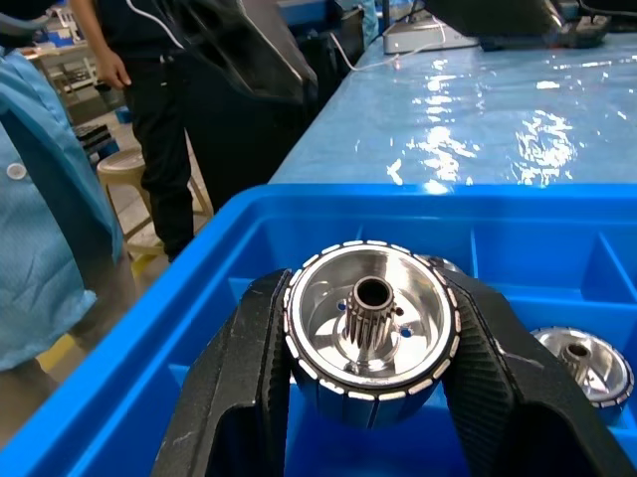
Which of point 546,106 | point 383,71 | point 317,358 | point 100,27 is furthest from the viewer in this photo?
point 100,27

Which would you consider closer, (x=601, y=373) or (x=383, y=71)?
(x=601, y=373)

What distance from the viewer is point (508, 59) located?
2.185 feet

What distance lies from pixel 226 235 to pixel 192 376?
0.13m

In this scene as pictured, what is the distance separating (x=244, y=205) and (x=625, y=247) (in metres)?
0.18

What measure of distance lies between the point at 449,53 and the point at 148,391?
84.7 centimetres

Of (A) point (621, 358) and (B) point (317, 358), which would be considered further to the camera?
(A) point (621, 358)

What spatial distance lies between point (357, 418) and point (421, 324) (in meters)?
0.02

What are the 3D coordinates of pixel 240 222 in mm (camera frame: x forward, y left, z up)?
(203, 38, 9)

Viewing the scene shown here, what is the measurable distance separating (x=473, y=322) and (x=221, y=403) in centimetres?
4.7

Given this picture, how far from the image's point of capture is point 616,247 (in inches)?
6.69

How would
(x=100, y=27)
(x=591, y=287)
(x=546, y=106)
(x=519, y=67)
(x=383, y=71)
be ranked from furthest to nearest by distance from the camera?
1. (x=100, y=27)
2. (x=383, y=71)
3. (x=519, y=67)
4. (x=546, y=106)
5. (x=591, y=287)

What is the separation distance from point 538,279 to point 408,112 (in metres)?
0.36

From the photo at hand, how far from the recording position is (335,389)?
69 millimetres

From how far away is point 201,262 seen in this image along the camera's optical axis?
0.571 feet

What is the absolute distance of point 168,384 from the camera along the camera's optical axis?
14.3cm

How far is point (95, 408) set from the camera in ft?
0.39

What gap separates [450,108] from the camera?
48.2 centimetres

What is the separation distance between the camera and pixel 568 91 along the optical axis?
47.2 cm

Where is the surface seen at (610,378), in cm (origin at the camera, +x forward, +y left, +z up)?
(13.2, -10.1, -4.7)

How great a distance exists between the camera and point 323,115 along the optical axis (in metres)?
0.55

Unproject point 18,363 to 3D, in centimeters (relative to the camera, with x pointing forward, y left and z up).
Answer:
(51.4, 39.1, -16.3)

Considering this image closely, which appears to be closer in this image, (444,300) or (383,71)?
(444,300)
